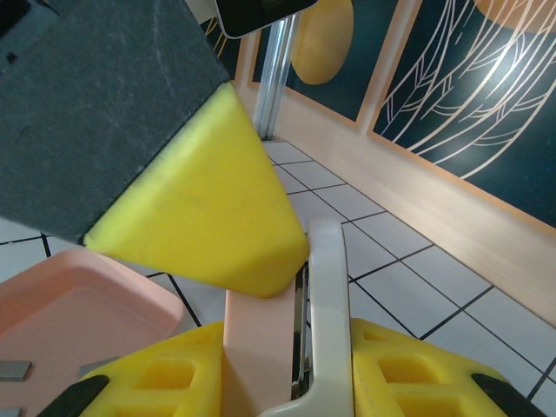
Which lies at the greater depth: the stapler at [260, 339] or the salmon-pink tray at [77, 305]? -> the salmon-pink tray
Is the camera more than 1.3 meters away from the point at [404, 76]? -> no
